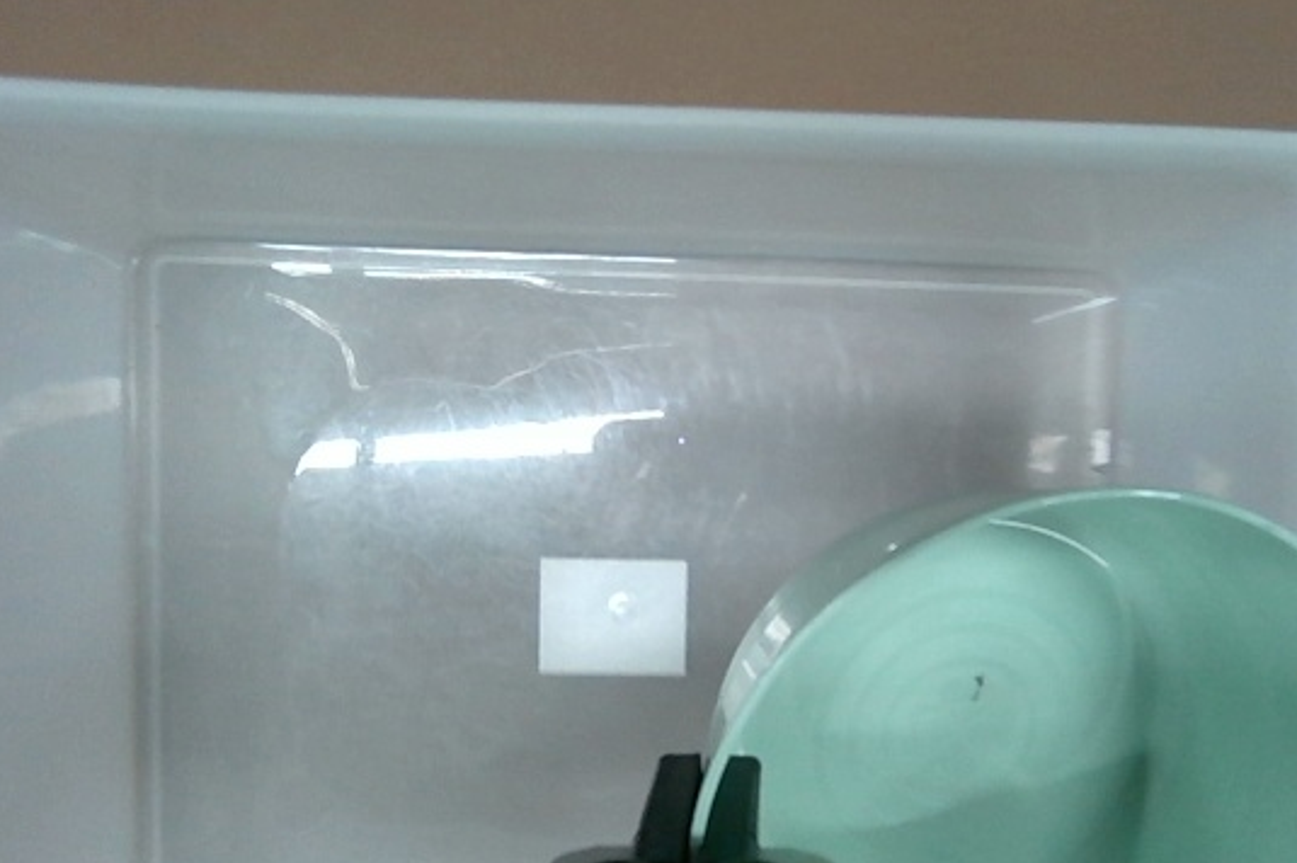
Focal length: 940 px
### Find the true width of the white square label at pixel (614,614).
~4.4 centimeters

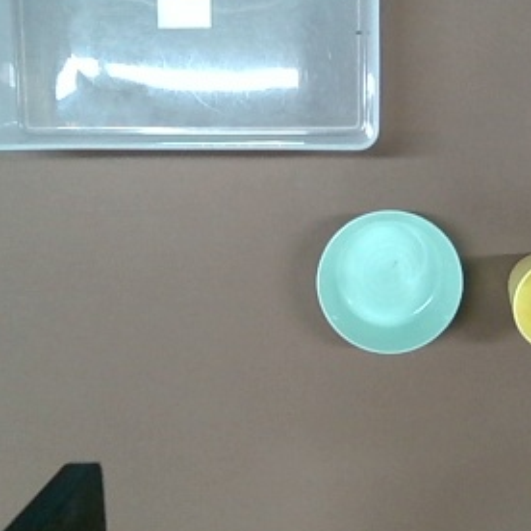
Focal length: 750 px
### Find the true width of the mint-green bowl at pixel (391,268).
~12.0 centimeters

